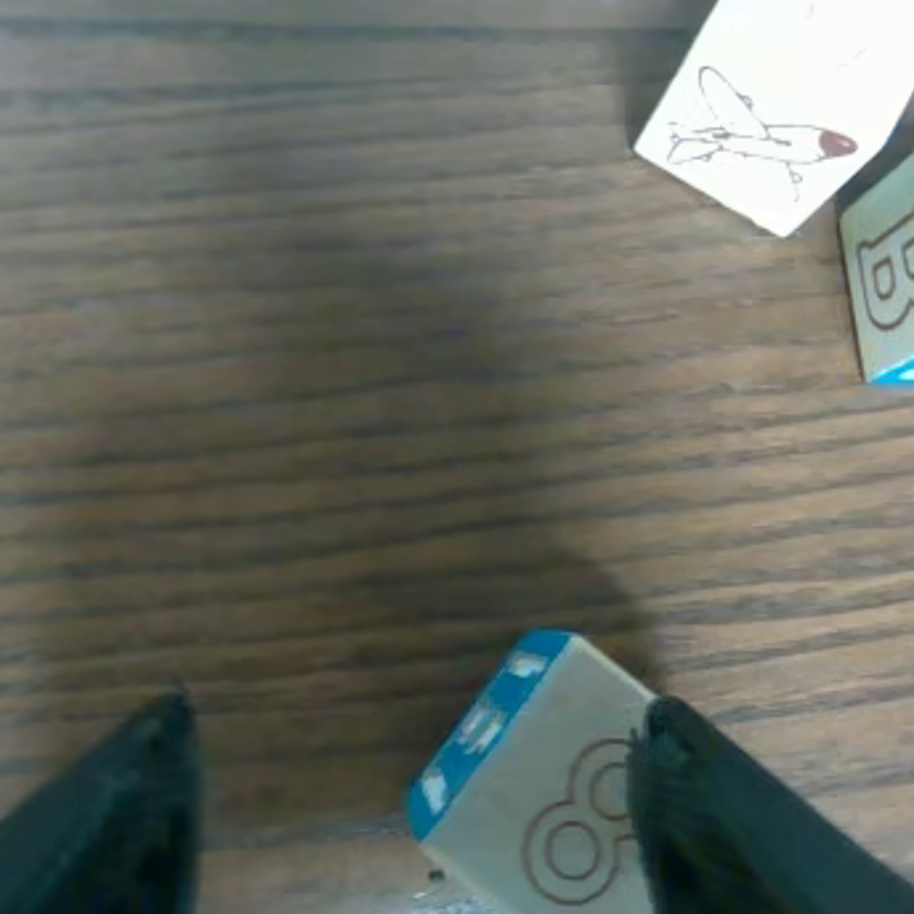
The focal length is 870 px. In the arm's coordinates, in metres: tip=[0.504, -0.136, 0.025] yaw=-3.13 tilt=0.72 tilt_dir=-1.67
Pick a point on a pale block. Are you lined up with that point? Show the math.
Pale block: pixel (774, 118)
Where the gripper would land if it went straight down: (388, 723)
Offset right in the picture: about 0.054 m
Offset up in the picture: about 0.087 m
Picture right, in the arm's axes = (cos(yaw), sin(yaw)) = (cos(-3.13), sin(-3.13)) = (-1.000, -0.012)
Picture up, in the arm's axes = (-sin(yaw), cos(yaw)) = (0.012, -1.000)
Move = offset right * picture right + offset up * picture up = 0.054 * (-1.000, -0.012) + 0.087 * (0.012, -1.000) = (-0.053, -0.088) m
Target = tip + move = (0.504, -0.136) + (-0.053, -0.088) = (0.451, -0.224) m
Distance to move = sqrt((-0.053)^2 + (-0.088)^2) = 0.103 m
Lined up (within 0.02 m)? 0.103 >= 0.02, so no
